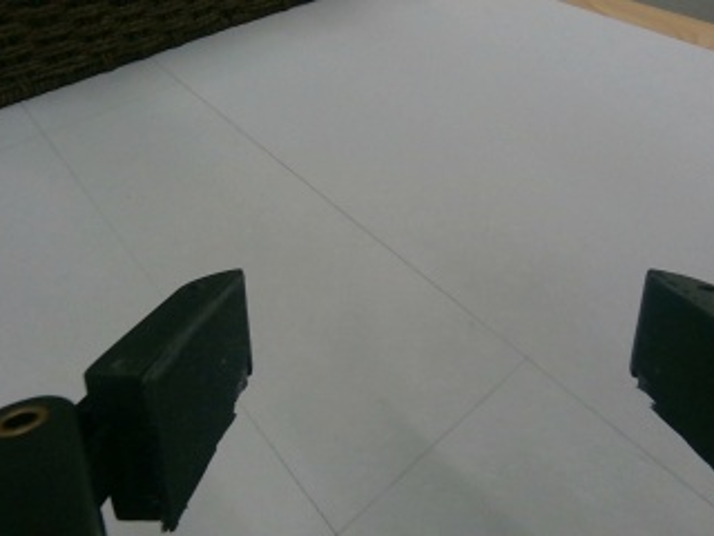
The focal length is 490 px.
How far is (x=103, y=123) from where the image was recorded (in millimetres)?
320

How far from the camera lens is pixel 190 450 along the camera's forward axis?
0.245 feet

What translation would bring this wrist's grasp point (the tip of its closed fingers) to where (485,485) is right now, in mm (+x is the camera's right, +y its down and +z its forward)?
(24, 66, 46)

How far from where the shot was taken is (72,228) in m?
0.257

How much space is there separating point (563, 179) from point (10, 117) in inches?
13.75

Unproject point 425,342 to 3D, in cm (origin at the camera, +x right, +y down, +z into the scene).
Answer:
(2.8, 3.0, 19.5)

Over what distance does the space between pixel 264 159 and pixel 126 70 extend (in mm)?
164

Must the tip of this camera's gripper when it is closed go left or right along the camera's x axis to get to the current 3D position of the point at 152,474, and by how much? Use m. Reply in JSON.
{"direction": "left", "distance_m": 0.046}

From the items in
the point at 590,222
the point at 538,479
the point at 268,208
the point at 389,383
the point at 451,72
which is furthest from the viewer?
the point at 451,72

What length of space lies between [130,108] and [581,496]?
1.108ft

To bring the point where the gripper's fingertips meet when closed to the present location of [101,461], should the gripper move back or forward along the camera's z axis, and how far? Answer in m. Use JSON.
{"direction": "back", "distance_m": 0.045}

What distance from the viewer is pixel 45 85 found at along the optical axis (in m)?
0.348

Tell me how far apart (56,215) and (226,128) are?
0.343 ft

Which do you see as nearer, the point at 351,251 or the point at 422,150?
the point at 351,251

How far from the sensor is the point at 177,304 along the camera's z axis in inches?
3.30

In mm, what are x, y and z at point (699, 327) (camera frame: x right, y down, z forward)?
(57, 10, 76)

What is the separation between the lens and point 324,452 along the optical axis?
0.557ft

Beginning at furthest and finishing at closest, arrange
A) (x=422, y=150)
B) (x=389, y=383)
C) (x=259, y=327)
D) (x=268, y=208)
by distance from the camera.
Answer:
1. (x=422, y=150)
2. (x=268, y=208)
3. (x=259, y=327)
4. (x=389, y=383)

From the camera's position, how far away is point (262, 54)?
0.369 meters

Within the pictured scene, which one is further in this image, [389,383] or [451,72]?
[451,72]

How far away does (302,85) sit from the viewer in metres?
0.334

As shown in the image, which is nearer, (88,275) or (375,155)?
(88,275)

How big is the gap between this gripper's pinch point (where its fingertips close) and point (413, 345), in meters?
0.087

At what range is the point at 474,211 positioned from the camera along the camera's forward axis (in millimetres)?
241

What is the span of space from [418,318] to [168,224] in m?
0.138

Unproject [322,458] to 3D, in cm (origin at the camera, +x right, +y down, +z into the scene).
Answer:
(-1.2, 6.6, 16.8)

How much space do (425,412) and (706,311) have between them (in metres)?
0.116
